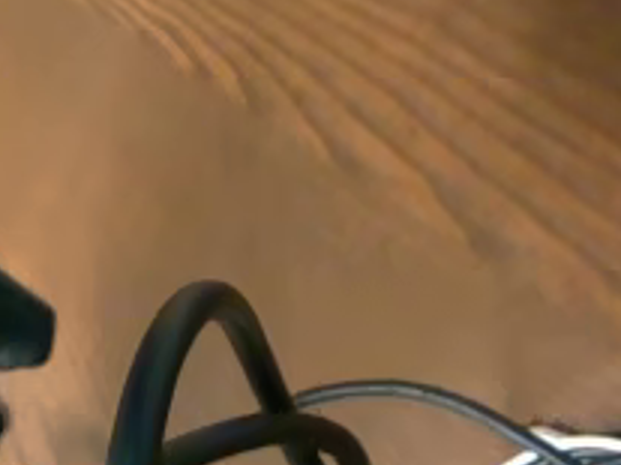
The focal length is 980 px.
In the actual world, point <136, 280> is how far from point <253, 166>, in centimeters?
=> 10.2 cm
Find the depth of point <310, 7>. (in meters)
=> 0.474 m
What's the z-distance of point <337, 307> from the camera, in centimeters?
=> 41.1 cm
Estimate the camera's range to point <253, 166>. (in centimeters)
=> 47.5 cm
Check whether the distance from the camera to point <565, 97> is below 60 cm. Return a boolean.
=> true
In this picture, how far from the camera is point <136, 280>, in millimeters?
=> 527 mm
